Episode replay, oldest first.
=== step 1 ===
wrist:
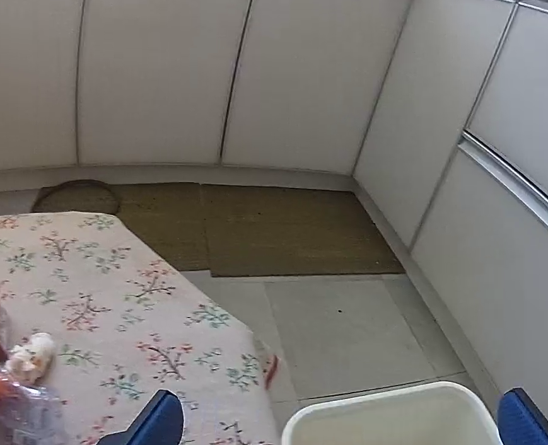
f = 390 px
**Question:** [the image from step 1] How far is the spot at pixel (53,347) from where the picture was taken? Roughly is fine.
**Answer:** 319 mm

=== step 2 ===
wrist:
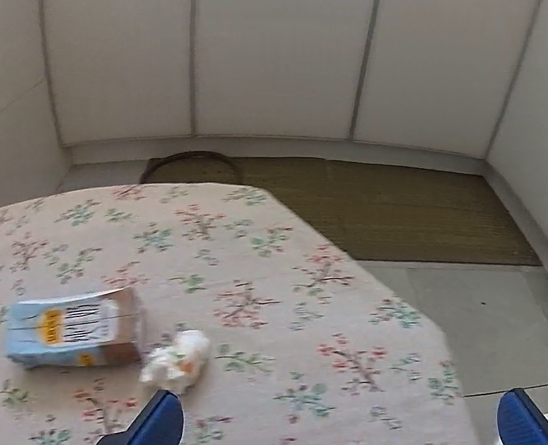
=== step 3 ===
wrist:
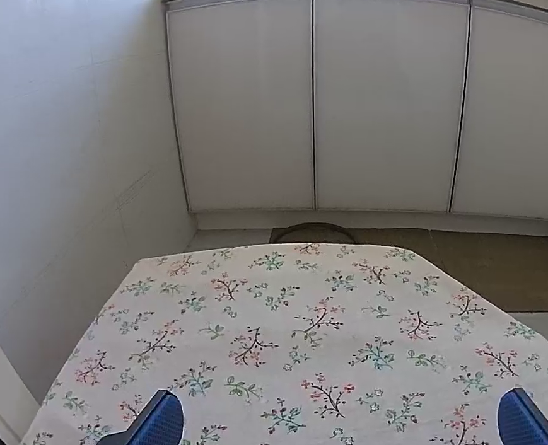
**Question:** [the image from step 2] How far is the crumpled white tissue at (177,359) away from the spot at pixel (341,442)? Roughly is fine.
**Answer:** 129 mm

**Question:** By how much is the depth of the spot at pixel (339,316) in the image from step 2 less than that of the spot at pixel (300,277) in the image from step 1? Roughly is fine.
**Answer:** 552 mm

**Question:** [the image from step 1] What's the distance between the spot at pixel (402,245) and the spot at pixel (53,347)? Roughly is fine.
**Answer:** 834 mm

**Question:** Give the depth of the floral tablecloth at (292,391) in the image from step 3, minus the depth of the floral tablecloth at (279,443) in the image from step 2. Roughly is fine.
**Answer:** 135 mm

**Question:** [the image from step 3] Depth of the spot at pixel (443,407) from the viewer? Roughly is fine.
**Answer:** 321 mm

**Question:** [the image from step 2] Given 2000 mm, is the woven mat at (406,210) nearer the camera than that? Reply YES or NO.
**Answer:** YES

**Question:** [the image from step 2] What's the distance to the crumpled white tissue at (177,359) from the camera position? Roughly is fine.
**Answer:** 258 mm

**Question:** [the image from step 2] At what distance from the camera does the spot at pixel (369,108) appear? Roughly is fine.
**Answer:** 932 mm

